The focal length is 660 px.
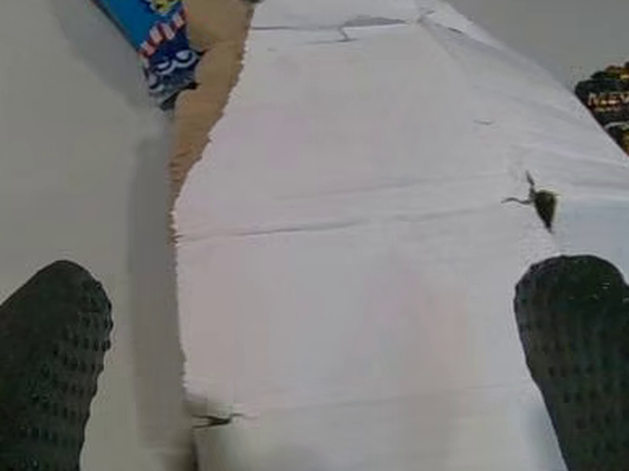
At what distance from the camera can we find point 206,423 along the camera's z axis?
12.9 centimetres

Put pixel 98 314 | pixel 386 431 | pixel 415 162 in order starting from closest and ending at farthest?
pixel 98 314
pixel 386 431
pixel 415 162

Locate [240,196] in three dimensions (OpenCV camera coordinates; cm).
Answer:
(-1.9, -1.0, 17.0)

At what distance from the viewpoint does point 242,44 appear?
0.223 m

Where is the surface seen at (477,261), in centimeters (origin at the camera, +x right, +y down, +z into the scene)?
(3.8, 0.6, 15.8)

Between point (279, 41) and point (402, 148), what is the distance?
0.218ft

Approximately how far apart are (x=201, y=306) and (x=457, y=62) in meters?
0.127

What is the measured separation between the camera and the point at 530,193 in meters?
0.176

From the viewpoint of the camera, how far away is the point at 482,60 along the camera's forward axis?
225 mm

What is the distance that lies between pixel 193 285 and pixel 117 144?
0.264 feet

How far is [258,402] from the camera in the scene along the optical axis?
0.132 metres

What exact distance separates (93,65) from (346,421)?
0.181 m

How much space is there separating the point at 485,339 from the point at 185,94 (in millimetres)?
122

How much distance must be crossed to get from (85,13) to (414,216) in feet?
0.638

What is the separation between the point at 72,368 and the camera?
0.080m

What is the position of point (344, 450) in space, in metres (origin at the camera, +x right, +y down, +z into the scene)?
(0.005, 0.042, 0.127)

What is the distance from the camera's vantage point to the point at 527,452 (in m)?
0.127

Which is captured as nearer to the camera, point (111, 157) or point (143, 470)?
point (143, 470)

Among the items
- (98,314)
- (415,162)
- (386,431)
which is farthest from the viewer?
(415,162)

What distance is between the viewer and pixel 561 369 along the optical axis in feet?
0.293

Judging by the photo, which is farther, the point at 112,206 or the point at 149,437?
the point at 112,206

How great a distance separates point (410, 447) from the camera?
126 mm

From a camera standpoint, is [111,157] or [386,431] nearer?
[386,431]
